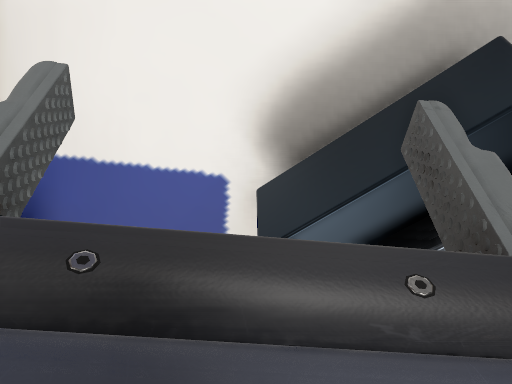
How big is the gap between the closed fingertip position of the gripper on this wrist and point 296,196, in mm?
86

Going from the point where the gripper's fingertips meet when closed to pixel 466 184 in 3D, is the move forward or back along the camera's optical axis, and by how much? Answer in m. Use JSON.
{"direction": "back", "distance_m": 0.038}

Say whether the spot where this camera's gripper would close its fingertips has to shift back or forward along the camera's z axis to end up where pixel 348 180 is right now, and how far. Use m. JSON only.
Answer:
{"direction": "forward", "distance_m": 0.059}

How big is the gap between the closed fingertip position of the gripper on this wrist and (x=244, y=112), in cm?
10.9

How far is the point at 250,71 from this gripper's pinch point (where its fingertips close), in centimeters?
9.9

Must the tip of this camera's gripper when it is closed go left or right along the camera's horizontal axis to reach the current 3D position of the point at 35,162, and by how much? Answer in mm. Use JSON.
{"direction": "left", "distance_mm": 55}

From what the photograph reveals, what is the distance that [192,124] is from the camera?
27.3 cm

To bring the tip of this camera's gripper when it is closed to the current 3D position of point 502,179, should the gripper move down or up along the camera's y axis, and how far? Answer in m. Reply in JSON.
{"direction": "down", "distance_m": 0.024}

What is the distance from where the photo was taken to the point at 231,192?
303 millimetres

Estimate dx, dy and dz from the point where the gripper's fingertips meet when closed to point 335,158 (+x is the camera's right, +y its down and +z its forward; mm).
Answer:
(42, 11, 77)

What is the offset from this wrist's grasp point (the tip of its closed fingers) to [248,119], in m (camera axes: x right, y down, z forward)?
(-0.001, -0.013, 0.110)

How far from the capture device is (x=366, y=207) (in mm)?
214

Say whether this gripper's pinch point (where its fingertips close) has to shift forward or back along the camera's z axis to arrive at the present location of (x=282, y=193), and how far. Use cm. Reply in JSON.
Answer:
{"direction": "forward", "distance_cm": 8.8}

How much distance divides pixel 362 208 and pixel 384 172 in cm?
1.9

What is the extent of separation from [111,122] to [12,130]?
0.514 feet

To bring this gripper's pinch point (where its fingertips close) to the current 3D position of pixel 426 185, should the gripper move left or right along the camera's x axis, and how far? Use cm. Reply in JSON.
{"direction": "right", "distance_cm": 5.5}

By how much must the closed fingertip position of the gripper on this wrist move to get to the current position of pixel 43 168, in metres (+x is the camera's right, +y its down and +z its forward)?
(-0.056, 0.021, -0.025)

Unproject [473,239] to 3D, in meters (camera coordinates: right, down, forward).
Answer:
(0.052, 0.011, 0.117)

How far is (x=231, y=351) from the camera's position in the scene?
0.06 metres
